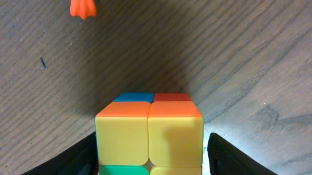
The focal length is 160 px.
Input: How far do I shift left or right to line up with the multicoloured plastic cube at (124, 131)? Answer in a sentence.
Output: The arm's lateral step to align the jaws with the multicoloured plastic cube at (124, 131) is 14 millimeters left.
Input: Looking at this wrist-camera photo, should the end effector go up or down to be pointed right at the multicoloured plastic cube at (124, 131)? Answer in a sentence.
Output: To point straight at the multicoloured plastic cube at (124, 131), the robot's hand shifts in its camera picture up.
